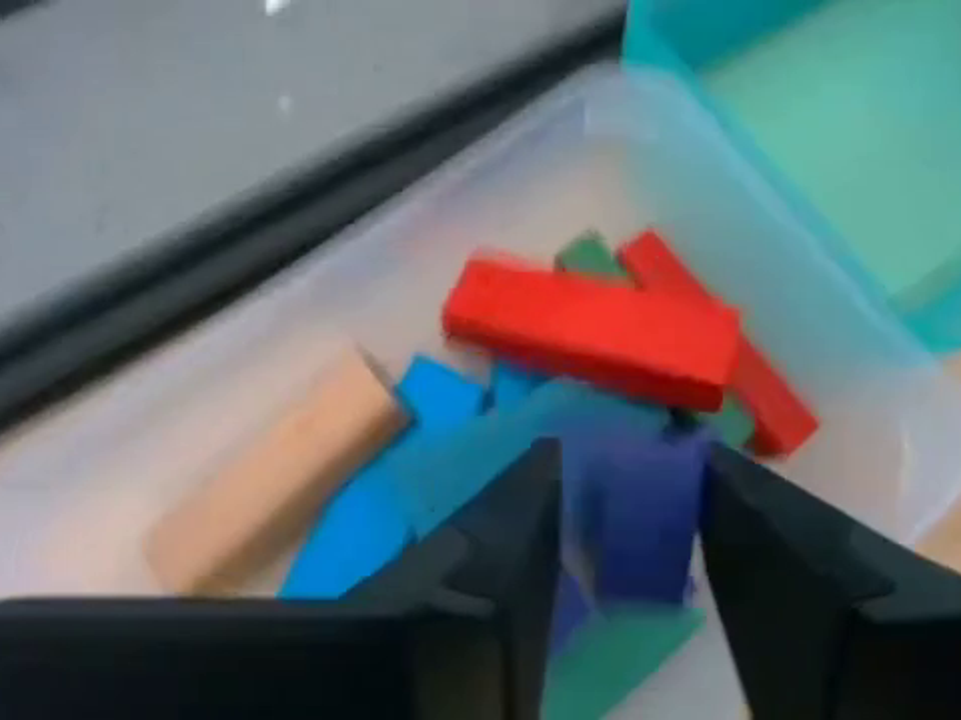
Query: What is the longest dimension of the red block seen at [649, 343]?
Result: approx. 7.6 cm
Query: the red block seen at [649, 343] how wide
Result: approx. 2.6 cm
